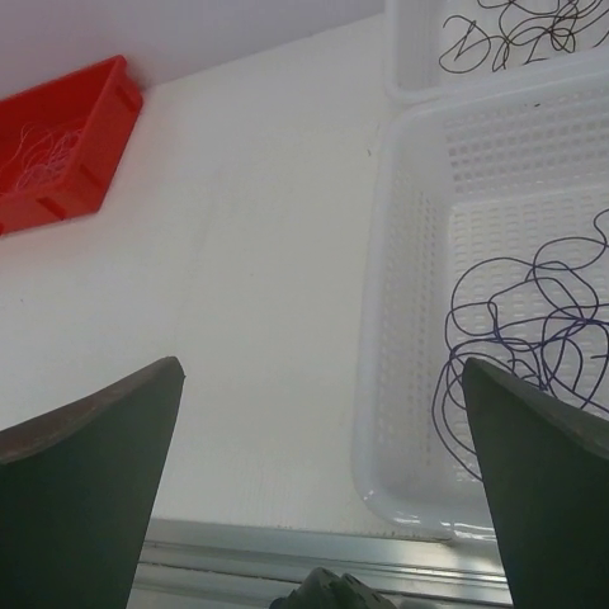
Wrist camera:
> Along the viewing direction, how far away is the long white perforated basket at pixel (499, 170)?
18.2 inches.
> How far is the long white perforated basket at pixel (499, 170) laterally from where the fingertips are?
Right 6.6 inches.
